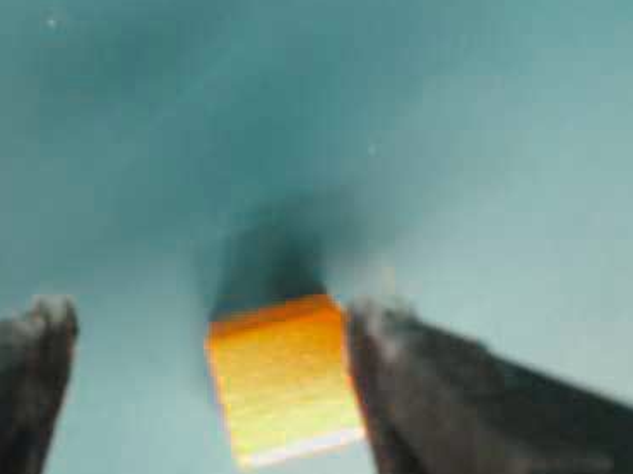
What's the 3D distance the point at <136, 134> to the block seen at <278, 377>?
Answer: 5.8 centimeters
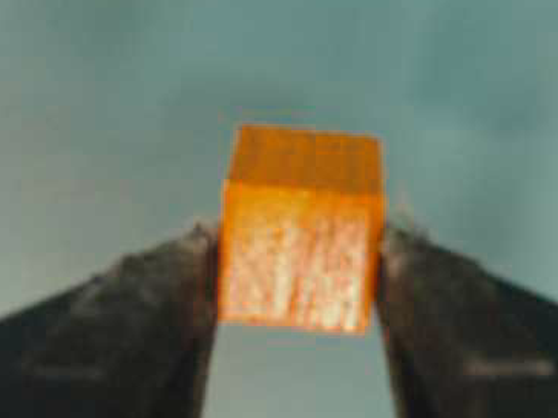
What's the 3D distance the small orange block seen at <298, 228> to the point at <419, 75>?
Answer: 8.7 centimeters
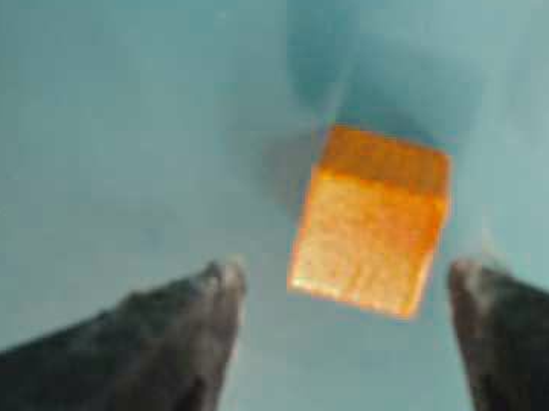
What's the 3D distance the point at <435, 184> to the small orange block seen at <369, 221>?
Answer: 1.4 centimeters
